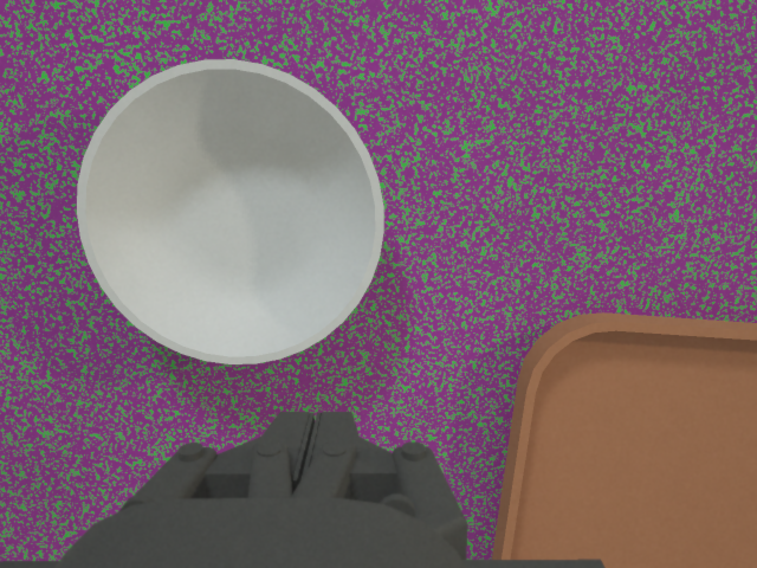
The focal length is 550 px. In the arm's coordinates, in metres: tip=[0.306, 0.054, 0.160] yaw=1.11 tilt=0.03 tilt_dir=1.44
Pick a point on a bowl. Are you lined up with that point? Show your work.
Bowl: pixel (230, 212)
Going straight down, the gripper lands at: (336, 312)
Error right in the picture ≈ -0.040 m
Error up in the picture ≈ 0.042 m
Picture right, in the arm's axes = (cos(yaw), sin(yaw)) = (cos(1.11), sin(1.11)) = (0.445, 0.896)
Picture up, in the arm's axes = (-sin(yaw), cos(yaw)) = (-0.896, 0.445)
Move = error right · picture right + error up · picture up = -0.040 · (0.445, 0.896) + 0.042 · (-0.896, 0.445) = (-0.055, -0.017) m
New position = tip + move = (0.306, 0.054) + (-0.055, -0.017) = (0.251, 0.037) m
Distance to move = √((-0.055)² + (-0.017)²) = 0.058 m
Lined up (within 0.02 m)? 0.058 ≥ 0.02, so no
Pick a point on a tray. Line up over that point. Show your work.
Tray: pixel (634, 445)
Going straight down, the gripper lands at: (336, 312)
Error right in the picture ≈ 0.130 m
Error up in the picture ≈ -0.061 m
Picture right, in the arm's axes = (cos(yaw), sin(yaw)) = (cos(1.11), sin(1.11)) = (0.445, 0.896)
Picture up, in the arm's axes = (-sin(yaw), cos(yaw)) = (-0.896, 0.445)
Move = error right · picture right + error up · picture up = 0.130 · (0.445, 0.896) + (-0.061) · (-0.896, 0.445) = (0.113, 0.089) m
New position = tip + move = (0.306, 0.054) + (0.113, 0.089) = (0.419, 0.143) m
Distance to move = √(0.113² + 0.089²) = 0.144 m
Lined up before the move (within 0.02 m)? 0.144 ≥ 0.02, so no
